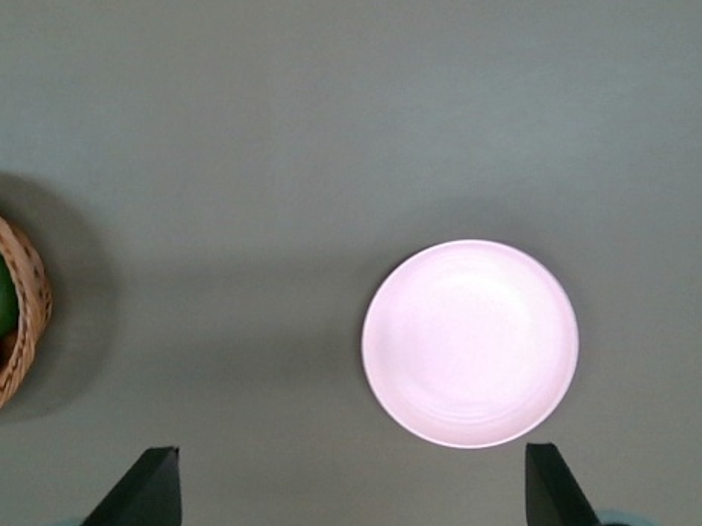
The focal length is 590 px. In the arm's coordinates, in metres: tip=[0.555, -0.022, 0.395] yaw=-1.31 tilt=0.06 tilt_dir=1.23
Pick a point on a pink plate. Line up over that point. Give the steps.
Pink plate: at (470, 323)
Where the gripper would land: (396, 271)
Error right in the image: about 0.069 m
Error up in the image: about -0.052 m
Image right, in the arm's axes = (cos(yaw), sin(yaw)) = (cos(-1.31), sin(-1.31)) = (0.258, -0.966)
Image up, in the arm's axes = (-sin(yaw), cos(yaw)) = (0.966, 0.258)
Move = error right * image right + error up * image up = 0.069 * (0.258, -0.966) + (-0.052) * (0.966, 0.258) = (-0.032, -0.080) m
Goal = tip + move = (0.555, -0.022) + (-0.032, -0.080) = (0.523, -0.102) m
Distance to move = sqrt((-0.032)^2 + (-0.080)^2) = 0.086 m
Lined up before the move (within 0.02 m)? 0.086 >= 0.02, so no
